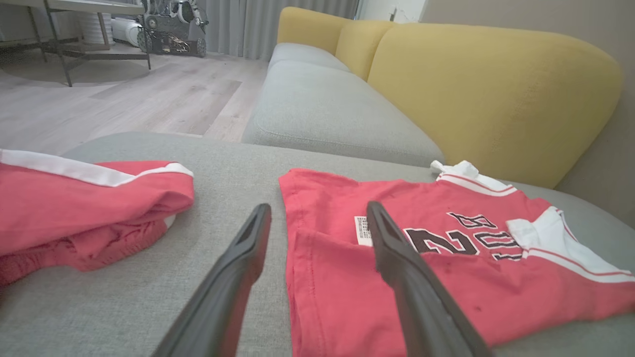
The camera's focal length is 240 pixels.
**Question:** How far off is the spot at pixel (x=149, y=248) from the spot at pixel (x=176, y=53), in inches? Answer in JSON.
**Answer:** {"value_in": 124.7}

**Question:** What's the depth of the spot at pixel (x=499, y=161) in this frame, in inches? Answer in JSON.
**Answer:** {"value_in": 24.2}

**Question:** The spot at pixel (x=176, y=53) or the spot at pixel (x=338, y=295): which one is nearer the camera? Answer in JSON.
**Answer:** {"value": "spot at pixel (x=338, y=295)"}

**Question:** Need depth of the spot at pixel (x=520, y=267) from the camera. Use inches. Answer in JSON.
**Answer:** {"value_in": 10.1}

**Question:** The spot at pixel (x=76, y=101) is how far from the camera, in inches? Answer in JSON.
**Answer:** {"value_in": 48.6}

